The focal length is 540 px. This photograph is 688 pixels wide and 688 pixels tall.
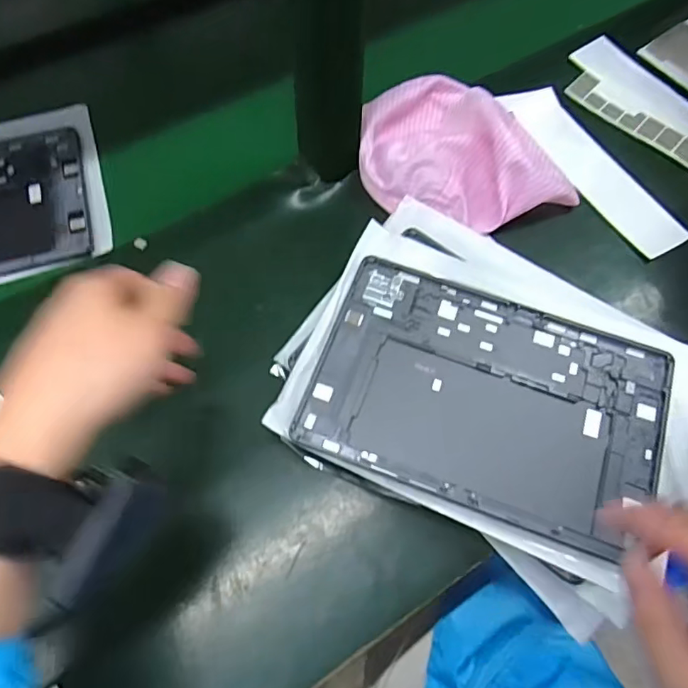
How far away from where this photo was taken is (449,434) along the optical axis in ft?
1.30

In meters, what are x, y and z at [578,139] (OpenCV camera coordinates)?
(0.252, -0.220, 0.579)

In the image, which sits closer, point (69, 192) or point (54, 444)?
point (54, 444)

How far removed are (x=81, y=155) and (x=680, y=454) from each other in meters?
0.61

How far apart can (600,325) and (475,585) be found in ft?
0.93

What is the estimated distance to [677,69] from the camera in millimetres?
637

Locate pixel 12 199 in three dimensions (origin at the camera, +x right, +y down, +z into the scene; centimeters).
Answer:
(-32.7, -14.3, 53.2)

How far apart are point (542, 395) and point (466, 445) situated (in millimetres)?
72

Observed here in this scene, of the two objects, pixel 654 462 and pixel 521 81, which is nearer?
pixel 654 462

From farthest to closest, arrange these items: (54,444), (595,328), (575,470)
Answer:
(595,328)
(575,470)
(54,444)

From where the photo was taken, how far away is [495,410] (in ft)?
1.32

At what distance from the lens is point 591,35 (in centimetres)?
65.0

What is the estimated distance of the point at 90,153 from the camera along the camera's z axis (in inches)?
21.96

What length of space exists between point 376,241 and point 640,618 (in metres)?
0.32

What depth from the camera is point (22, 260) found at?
489 mm

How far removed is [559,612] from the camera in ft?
1.21

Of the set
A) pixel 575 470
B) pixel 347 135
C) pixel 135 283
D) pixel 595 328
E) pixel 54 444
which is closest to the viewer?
pixel 54 444

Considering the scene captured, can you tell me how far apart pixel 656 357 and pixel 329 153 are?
1.073 ft

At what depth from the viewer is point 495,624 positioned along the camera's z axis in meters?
0.49

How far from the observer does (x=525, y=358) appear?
42.3cm

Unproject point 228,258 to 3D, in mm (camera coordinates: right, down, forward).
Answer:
(-107, -80, 503)

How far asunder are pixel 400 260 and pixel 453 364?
4.05 inches

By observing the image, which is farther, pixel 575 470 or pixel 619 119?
pixel 619 119
